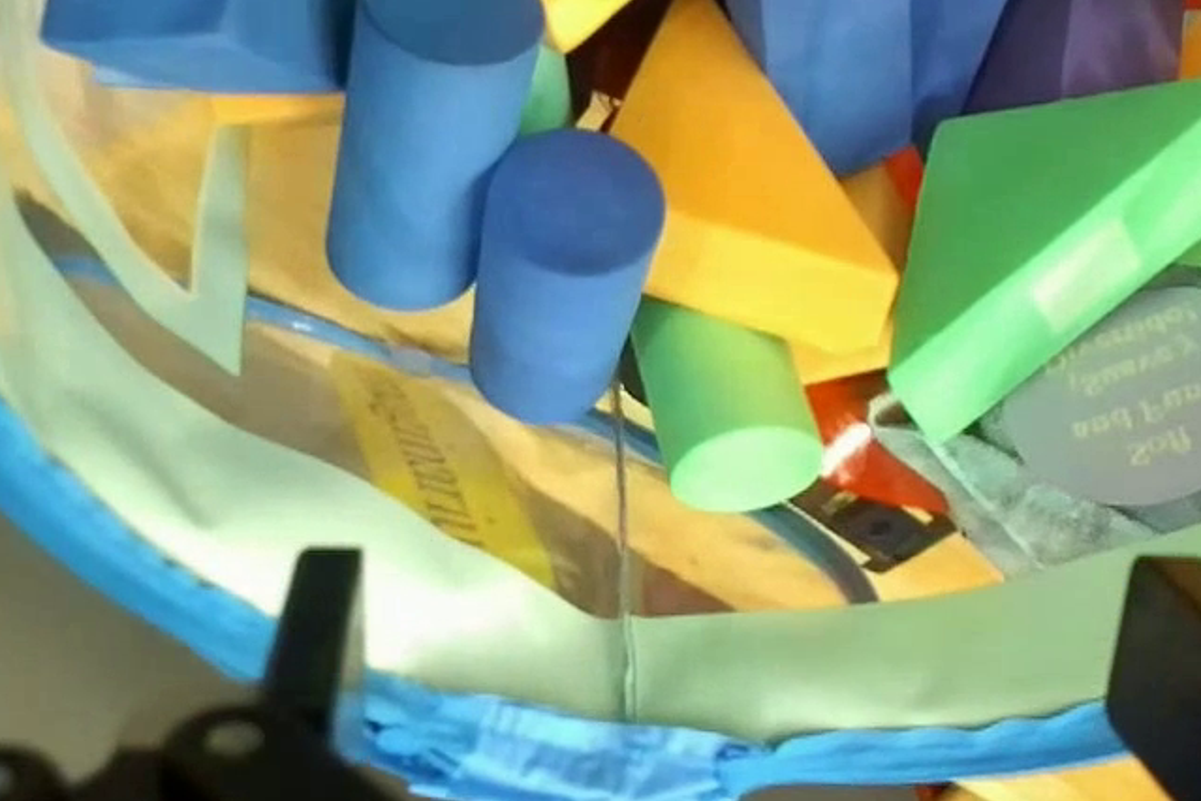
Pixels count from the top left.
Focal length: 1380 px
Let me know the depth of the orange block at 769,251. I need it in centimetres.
Roughly 30.8 centimetres
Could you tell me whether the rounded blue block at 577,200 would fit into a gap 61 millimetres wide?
Yep
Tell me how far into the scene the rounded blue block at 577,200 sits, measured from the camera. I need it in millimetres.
Roughly 292 millimetres
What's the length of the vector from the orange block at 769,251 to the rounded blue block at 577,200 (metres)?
Roughly 0.047 metres
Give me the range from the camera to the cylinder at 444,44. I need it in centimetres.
Roughly 27.2 centimetres
